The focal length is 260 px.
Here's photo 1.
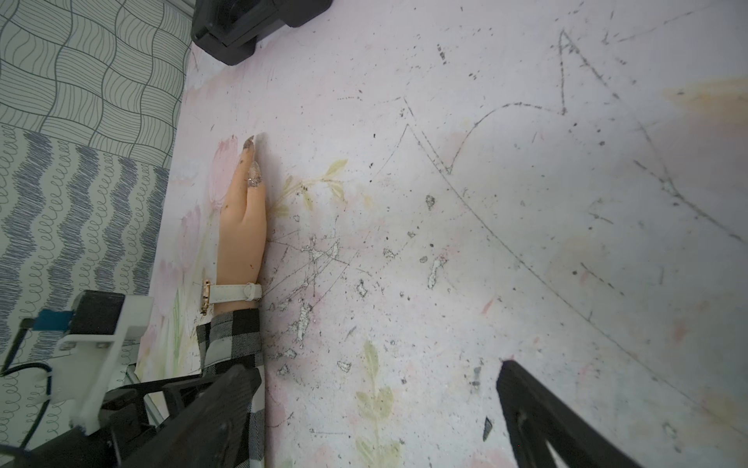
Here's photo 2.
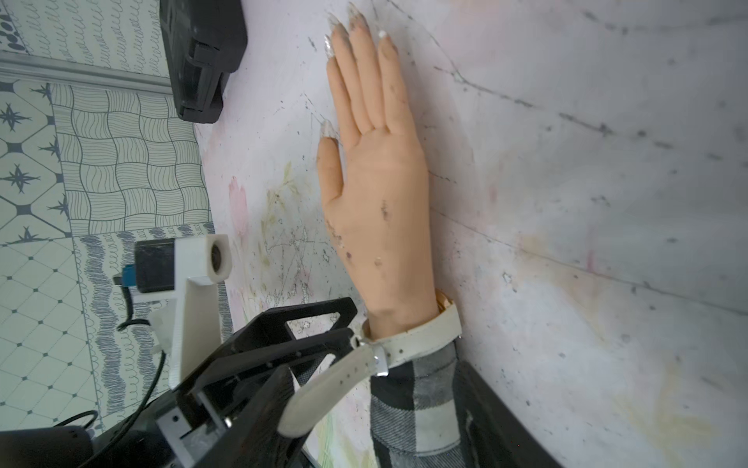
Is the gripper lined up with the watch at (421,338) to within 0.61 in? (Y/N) N
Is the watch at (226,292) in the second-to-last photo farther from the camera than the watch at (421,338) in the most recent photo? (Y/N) Y
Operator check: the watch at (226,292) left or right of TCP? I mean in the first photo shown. left
